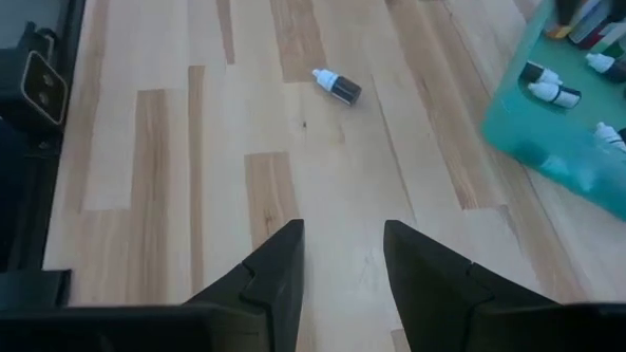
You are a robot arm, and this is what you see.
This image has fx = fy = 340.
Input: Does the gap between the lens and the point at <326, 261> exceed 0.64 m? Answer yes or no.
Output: no
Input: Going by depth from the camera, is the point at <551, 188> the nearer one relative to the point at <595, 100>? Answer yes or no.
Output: yes
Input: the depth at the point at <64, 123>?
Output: 0.279 m
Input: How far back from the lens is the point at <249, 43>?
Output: 0.343 m
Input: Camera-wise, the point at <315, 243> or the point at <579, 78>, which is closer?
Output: the point at <315, 243>
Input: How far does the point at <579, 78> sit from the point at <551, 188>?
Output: 0.160 m
